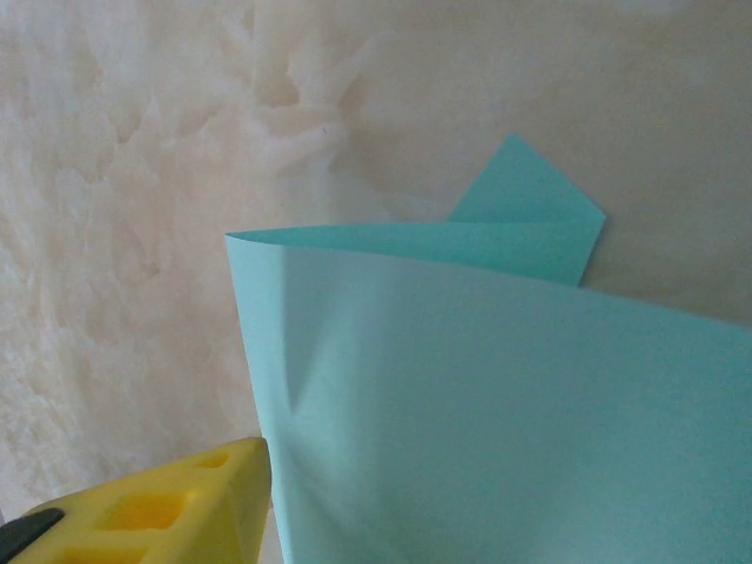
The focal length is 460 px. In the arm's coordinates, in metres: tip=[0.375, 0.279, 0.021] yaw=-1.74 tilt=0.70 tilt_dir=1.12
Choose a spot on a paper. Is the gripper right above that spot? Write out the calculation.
Paper: at (463, 405)
Going straight down, the gripper lands at: (389, 453)
Gap right in the picture ≈ 0.016 m
Gap up in the picture ≈ 0.017 m
Picture right, in the arm's axes = (cos(yaw), sin(yaw)) = (cos(-1.74), sin(-1.74)) = (-0.168, -0.986)
Picture up, in the arm's axes = (-sin(yaw), cos(yaw)) = (0.986, -0.168)
Move = gap right × picture right + gap up × picture up = 0.016 × (-0.168, -0.986) + 0.017 × (0.986, -0.168) = (0.014, -0.019) m
New position = tip + move = (0.375, 0.279) + (0.014, -0.019) = (0.389, 0.260) m
Length of the move = √(0.014² + (-0.019)²) = 0.024 m
Lined up (within 0.02 m)? 0.024 ≥ 0.02, so no
